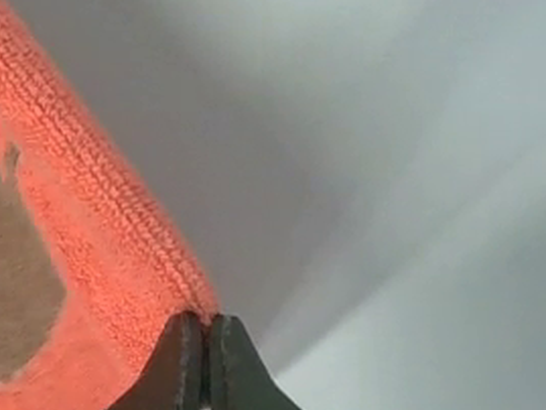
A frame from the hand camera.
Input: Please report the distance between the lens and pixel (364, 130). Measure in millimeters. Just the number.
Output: 242
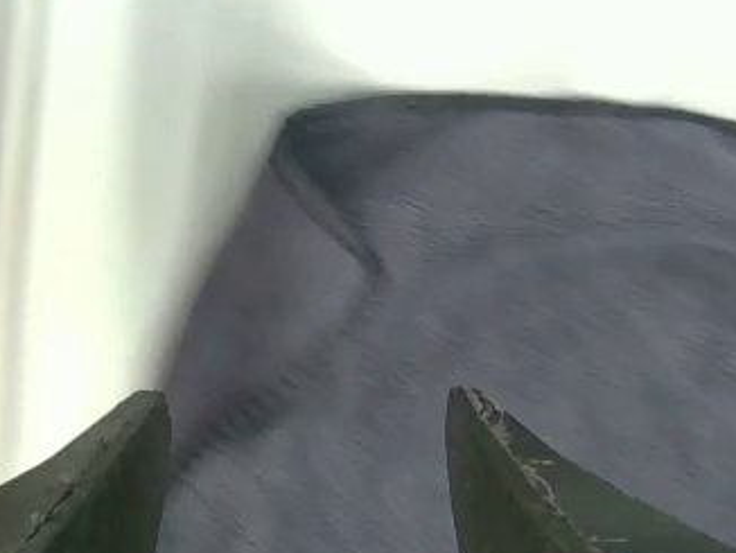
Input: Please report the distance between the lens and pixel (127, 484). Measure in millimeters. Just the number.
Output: 114
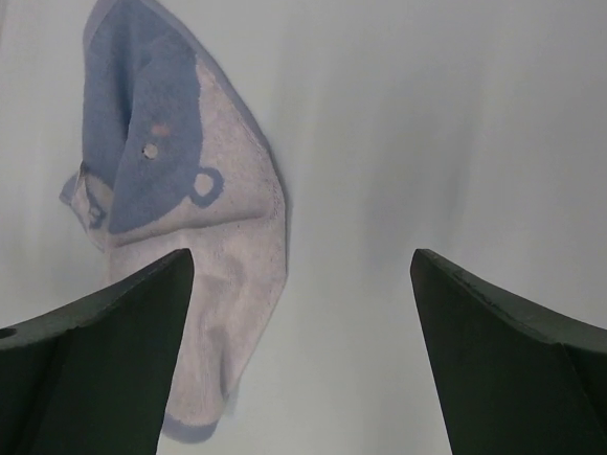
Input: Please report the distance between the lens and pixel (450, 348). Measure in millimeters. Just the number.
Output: 113
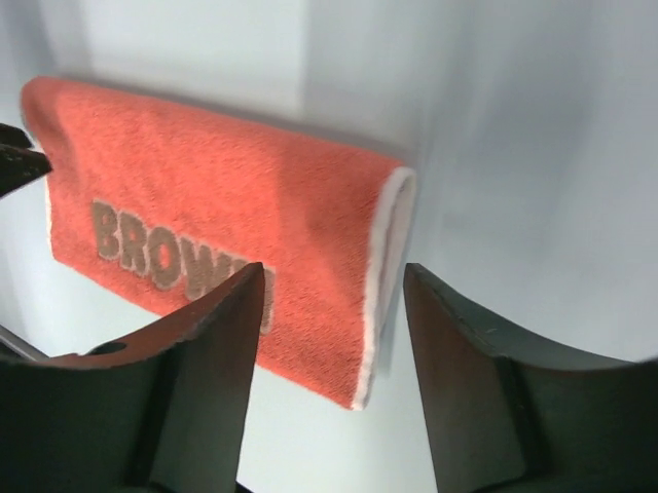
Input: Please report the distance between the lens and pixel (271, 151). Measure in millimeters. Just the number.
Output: 183
